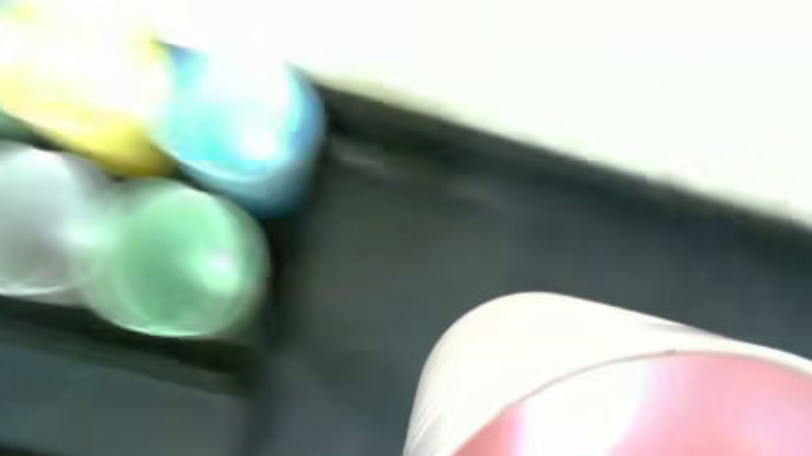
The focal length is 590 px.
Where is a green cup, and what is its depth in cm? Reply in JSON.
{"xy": [174, 285], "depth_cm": 30.4}
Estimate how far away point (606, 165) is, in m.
0.42
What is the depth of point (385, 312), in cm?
39.0
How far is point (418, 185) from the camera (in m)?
0.41
